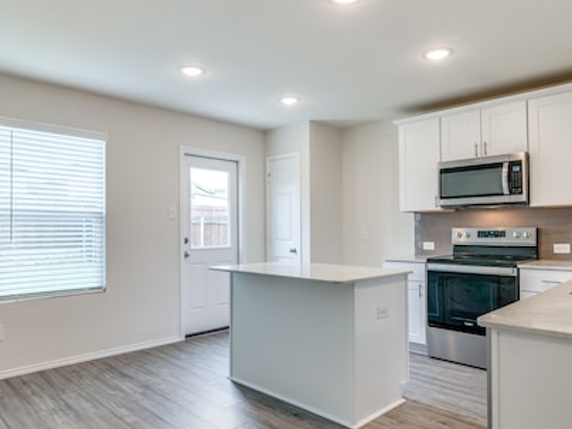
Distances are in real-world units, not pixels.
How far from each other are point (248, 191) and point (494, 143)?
2.79 metres

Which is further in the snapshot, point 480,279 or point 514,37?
point 480,279

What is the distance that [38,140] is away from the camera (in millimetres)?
3694

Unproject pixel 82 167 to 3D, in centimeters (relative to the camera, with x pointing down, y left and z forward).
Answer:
(-42, 187, 395)

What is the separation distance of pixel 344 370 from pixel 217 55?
233cm

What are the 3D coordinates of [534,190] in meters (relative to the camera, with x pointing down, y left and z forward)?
(-0.20, -2.10, 3.65)

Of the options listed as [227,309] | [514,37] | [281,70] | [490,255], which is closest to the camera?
[514,37]

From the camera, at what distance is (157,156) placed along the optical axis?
448 cm

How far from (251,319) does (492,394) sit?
207cm

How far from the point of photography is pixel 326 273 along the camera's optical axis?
2797 millimetres

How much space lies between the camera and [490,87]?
3862mm

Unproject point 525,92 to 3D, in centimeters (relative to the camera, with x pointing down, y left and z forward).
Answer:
(-104, -205, 372)

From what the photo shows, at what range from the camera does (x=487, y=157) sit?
3814 millimetres

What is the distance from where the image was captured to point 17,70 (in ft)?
11.2

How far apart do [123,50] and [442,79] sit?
256 cm

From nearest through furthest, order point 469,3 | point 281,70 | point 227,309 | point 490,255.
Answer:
1. point 469,3
2. point 281,70
3. point 490,255
4. point 227,309

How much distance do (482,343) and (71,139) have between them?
13.1 ft

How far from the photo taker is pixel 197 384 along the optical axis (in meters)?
3.27

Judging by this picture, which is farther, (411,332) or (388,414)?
(411,332)

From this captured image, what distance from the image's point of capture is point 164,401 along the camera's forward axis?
2940 millimetres

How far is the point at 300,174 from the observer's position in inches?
203

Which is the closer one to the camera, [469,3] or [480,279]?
[469,3]

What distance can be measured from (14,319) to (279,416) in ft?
7.71
